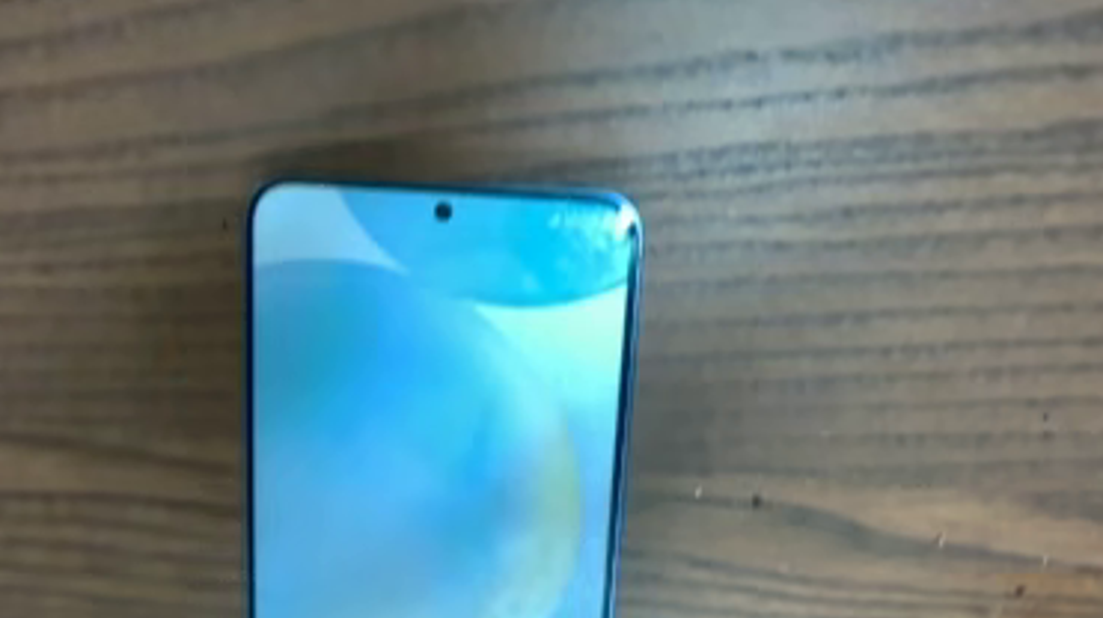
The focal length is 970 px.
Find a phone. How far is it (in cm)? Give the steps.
Pixel: (441, 527)
Edges: (248, 531), (619, 531)
Span in pixels = 619 - 248 = 371 px
True span ≈ 7.6 cm
Distance = focal length × true span / span in pixels = 970 × 7.6 / 371 = 19.9 cm
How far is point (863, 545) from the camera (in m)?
0.211
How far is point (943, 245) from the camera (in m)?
0.198
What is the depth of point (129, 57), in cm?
18.5
